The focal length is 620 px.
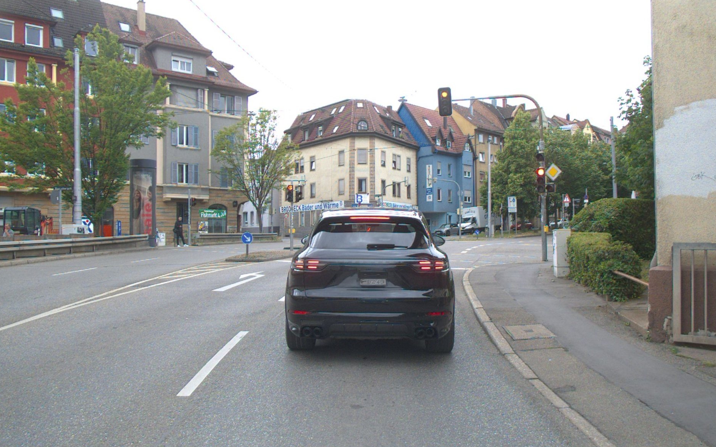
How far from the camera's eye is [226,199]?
58.0 m

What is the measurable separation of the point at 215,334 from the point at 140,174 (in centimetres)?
2889

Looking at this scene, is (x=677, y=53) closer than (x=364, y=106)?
Yes

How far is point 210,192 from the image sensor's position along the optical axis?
187 ft

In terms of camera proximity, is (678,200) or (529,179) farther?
(529,179)

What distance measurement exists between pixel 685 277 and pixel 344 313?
3991 millimetres

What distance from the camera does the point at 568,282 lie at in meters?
12.9

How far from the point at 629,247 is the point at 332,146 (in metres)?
64.0

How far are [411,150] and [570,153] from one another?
19832 mm

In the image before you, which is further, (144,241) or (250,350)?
(144,241)

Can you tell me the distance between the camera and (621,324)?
817 cm

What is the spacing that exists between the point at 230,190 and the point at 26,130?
24.2 metres

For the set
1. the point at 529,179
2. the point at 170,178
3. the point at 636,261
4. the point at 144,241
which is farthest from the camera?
the point at 529,179

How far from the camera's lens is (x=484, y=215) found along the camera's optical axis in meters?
78.5

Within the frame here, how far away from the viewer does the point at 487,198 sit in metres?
68.8

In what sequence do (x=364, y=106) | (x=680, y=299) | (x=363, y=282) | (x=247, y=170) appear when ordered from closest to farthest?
(x=363, y=282) < (x=680, y=299) < (x=247, y=170) < (x=364, y=106)

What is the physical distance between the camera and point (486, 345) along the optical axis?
757cm

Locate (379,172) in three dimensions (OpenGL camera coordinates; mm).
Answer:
(2550, 5715, -71619)

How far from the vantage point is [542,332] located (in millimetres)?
7864

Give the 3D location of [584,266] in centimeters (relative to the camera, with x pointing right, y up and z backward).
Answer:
(443, -80, -1204)

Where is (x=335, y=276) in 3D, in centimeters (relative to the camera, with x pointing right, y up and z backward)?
(-24, -54, -657)

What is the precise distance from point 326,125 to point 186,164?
2407 centimetres

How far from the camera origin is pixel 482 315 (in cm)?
943
